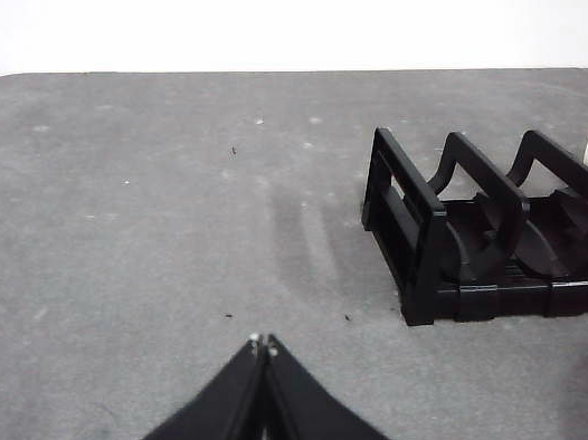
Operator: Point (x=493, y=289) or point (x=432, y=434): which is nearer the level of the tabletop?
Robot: point (x=432, y=434)
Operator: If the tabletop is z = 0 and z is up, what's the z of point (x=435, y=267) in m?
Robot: 0.041 m
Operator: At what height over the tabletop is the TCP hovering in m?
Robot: 0.112 m
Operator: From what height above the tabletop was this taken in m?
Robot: 0.211 m
